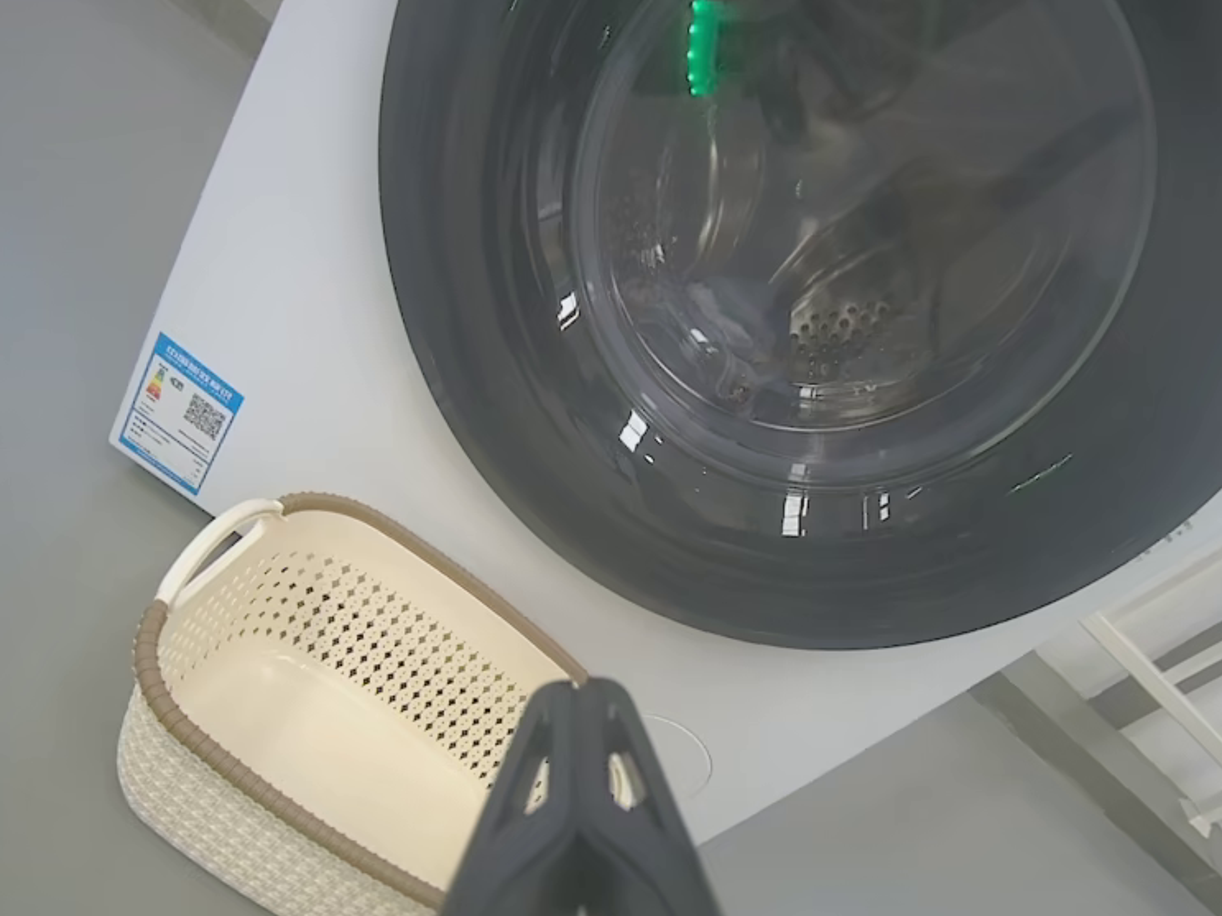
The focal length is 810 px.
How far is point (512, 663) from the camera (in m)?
0.554
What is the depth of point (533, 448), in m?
0.451
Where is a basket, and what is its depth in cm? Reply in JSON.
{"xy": [342, 670], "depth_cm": 56.7}
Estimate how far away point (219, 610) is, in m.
0.475
